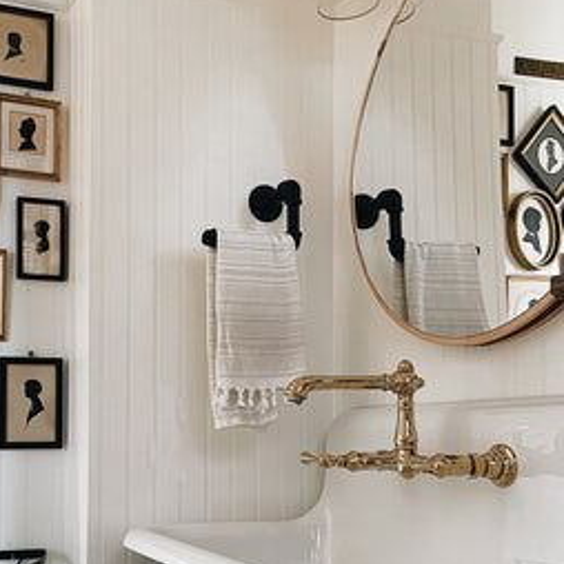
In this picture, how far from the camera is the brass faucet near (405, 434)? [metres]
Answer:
Looks like 1.42 m.
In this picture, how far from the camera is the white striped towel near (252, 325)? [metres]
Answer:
Looks like 1.60 m.
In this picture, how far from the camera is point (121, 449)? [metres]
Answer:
Looks like 1.62 m.
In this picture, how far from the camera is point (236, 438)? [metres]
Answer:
Looks like 1.70 m.
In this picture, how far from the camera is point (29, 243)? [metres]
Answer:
Looks like 1.72 m.
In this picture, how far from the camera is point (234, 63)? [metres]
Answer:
Looks like 1.72 m.
